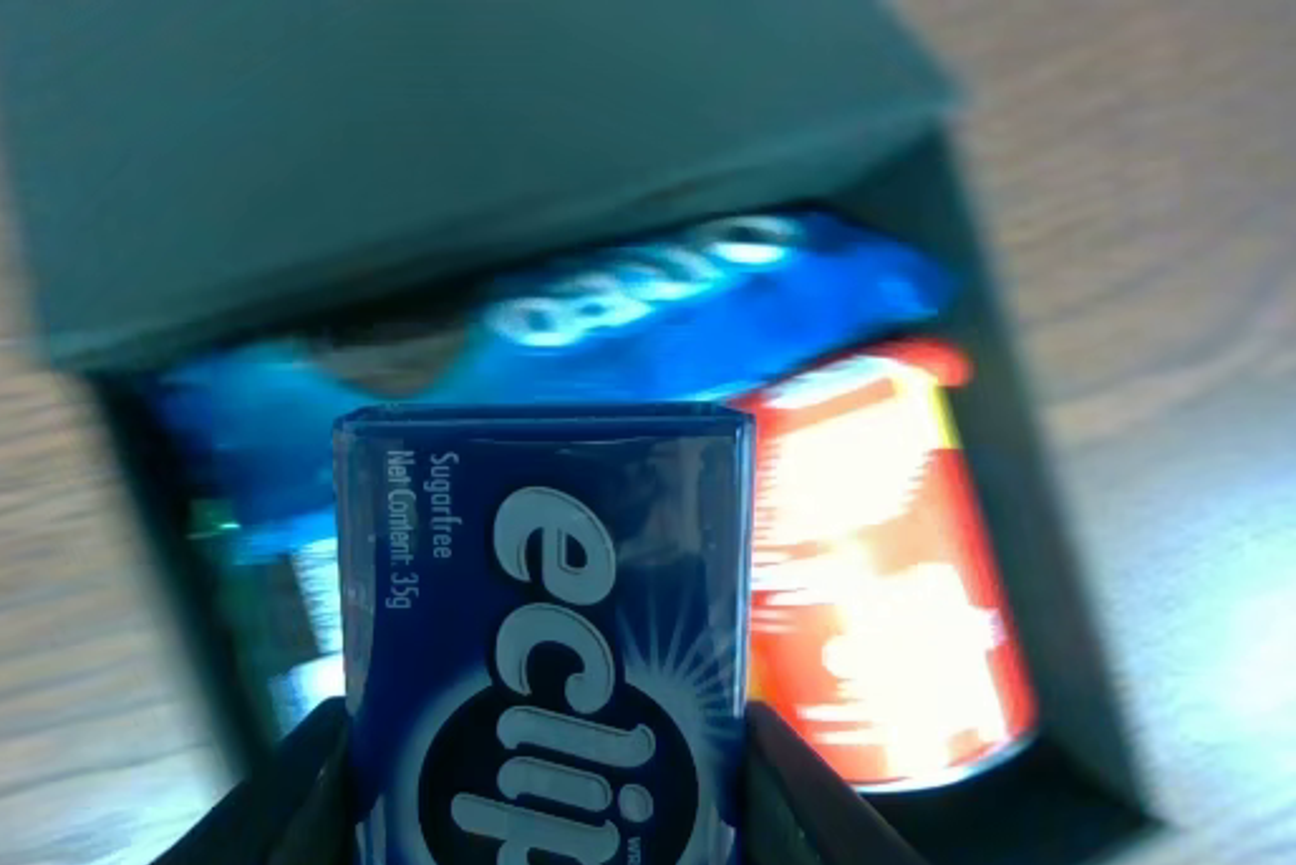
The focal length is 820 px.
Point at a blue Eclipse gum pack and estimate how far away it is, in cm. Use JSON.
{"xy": [543, 520], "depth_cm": 7.4}
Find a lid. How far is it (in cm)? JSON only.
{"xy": [286, 155], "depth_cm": 16.5}
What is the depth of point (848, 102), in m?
0.179
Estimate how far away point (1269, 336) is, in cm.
30.8
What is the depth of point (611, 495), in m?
0.074
